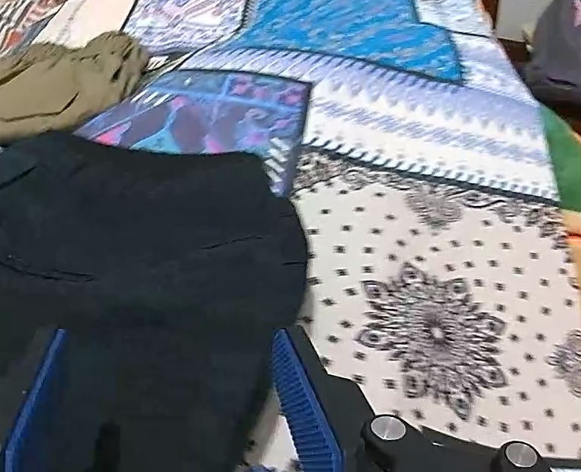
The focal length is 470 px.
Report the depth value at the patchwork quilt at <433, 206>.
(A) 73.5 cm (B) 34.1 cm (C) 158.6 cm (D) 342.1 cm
B

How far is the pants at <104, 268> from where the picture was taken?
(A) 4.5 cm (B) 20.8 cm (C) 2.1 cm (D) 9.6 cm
B

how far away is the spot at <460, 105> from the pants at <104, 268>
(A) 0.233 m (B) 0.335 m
B

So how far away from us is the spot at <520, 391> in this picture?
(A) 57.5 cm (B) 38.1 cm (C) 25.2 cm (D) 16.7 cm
C

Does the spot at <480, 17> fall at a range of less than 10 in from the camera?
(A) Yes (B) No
B

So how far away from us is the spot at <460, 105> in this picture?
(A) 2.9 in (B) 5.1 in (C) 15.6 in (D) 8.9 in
C

